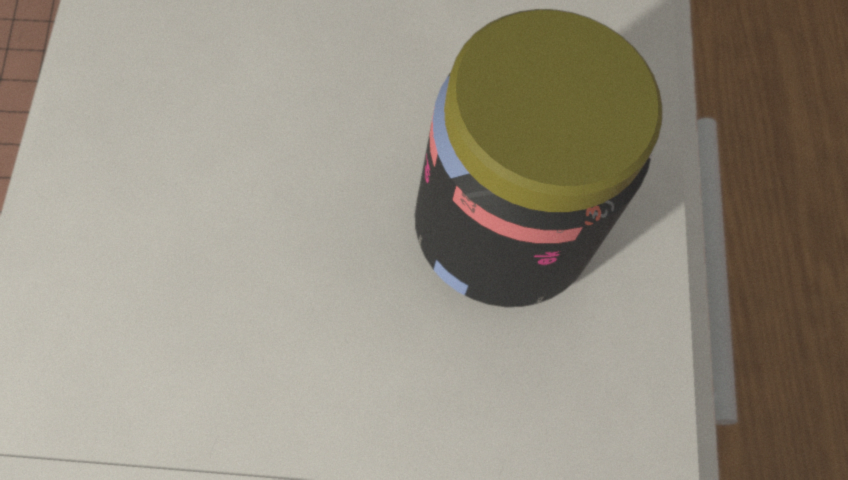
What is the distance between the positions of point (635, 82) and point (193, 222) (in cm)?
17.1

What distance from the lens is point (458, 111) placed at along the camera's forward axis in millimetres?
263

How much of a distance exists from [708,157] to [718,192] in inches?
0.76

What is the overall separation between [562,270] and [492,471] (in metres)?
0.074

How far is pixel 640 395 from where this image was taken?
0.334 metres

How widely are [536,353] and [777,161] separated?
1.401 meters

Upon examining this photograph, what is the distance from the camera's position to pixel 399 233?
13.81 inches

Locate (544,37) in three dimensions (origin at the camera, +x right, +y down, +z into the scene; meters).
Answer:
(0.036, -0.061, 0.276)

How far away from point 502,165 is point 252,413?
0.130m

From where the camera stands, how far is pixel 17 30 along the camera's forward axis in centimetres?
54.7

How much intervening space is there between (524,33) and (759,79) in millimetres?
1525

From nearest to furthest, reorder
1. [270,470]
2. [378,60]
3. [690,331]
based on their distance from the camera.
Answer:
[270,470]
[690,331]
[378,60]

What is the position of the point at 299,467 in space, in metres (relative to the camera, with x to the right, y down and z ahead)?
(-0.042, 0.077, 0.313)

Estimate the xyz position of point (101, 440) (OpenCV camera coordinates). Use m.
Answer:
(-0.109, 0.068, 0.311)

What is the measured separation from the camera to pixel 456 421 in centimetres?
32.4

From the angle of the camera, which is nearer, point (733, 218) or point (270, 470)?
point (270, 470)

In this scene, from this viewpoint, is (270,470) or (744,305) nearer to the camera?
(270,470)

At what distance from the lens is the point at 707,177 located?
45.5 cm

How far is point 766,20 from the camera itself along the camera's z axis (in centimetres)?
172.4

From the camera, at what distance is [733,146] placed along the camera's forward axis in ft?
5.270

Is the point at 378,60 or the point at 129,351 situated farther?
the point at 378,60

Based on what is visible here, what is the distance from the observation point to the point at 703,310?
1.185ft

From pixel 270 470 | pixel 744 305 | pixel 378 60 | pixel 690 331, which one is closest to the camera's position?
pixel 270 470
